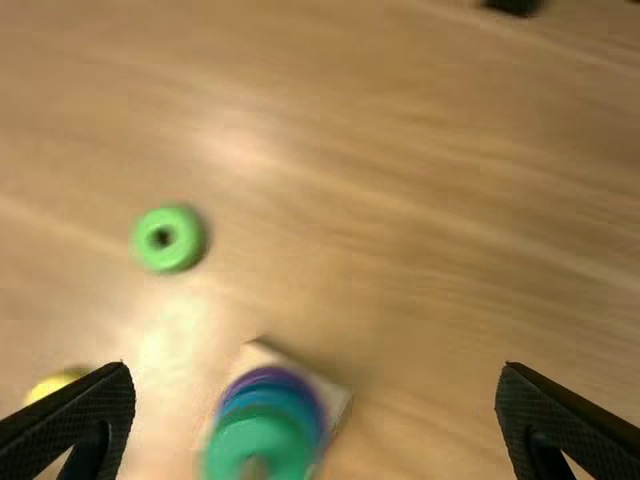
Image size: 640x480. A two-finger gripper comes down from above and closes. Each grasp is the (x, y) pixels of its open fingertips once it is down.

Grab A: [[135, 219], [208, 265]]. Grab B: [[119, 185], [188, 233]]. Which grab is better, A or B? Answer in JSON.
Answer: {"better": "A", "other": "finger_hits_object"}

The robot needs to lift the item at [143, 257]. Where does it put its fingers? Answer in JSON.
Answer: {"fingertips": [[157, 284], [188, 198]]}

